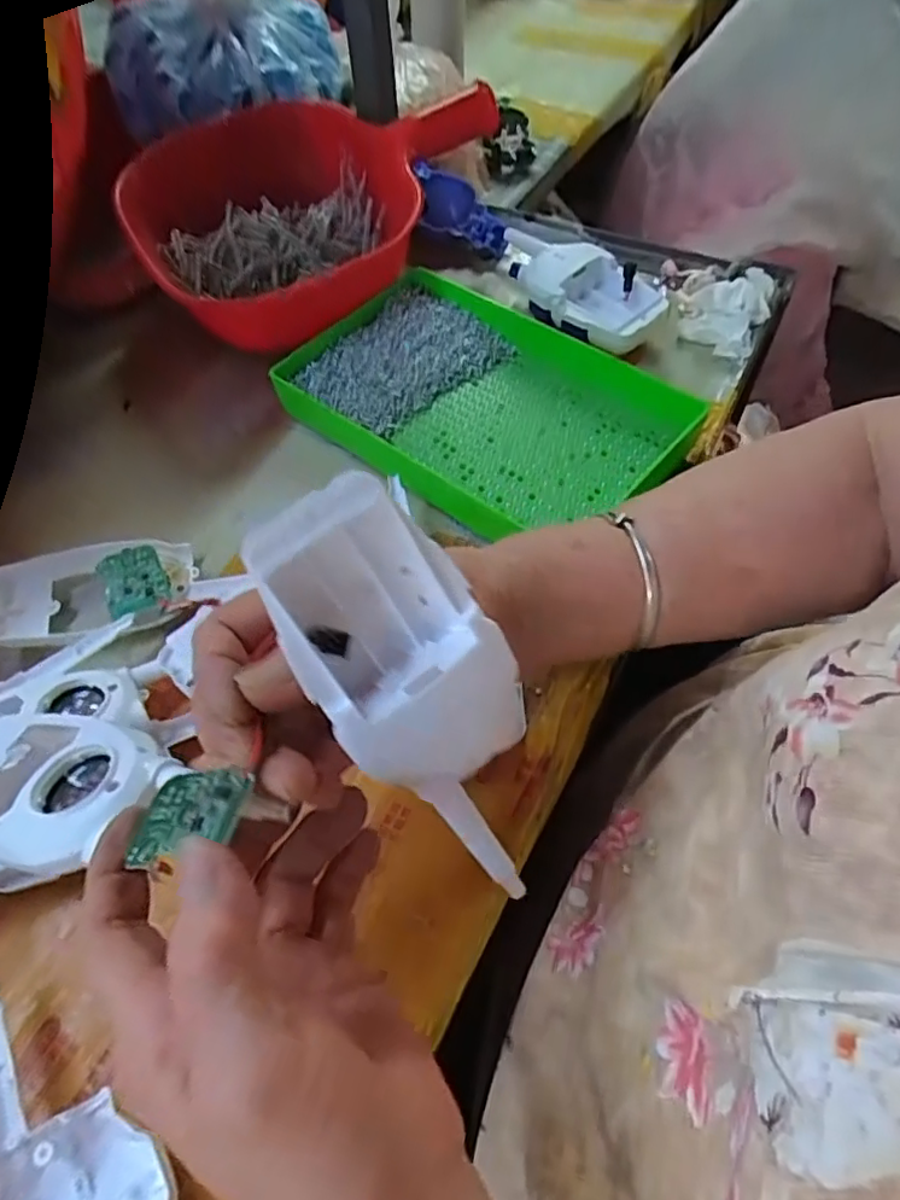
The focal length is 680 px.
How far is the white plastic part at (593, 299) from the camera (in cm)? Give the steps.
Endpoints: (505, 236), (666, 313)
Real size ≈ 13.0 cm
Size in the image = sqrt((666 - 505)^2 + (313 - 236)^2) = 178 px
Distance from the camera = focal length * real size / size in the image = 680 * 13.0 / 178 = 49.7 cm
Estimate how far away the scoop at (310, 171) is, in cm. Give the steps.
Endpoints: (121, 227), (499, 118)
Real size ≈ 29.1 cm
Size in the image = sqrt((499 - 121)^2 + (227 - 118)^2) = 393 px
Distance from the camera = focal length * real size / size in the image = 680 * 29.1 / 393 = 50.4 cm
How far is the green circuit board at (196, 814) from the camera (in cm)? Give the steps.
Endpoints: (126, 868), (252, 776)
Real size ≈ 5.0 cm
Size in the image = sqrt((252 - 126)^2 + (868 - 776)^2) = 156 px
Distance from the camera = focal length * real size / size in the image = 680 * 5.0 / 156 = 21.8 cm
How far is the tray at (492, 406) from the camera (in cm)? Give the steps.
Endpoints: (324, 331), (643, 491)
Real size ≈ 23.0 cm
Size in the image = sqrt((643 - 324)^2 + (491 - 331)^2) = 357 px
Distance from the camera = focal length * real size / size in the image = 680 * 23.0 / 357 = 43.8 cm
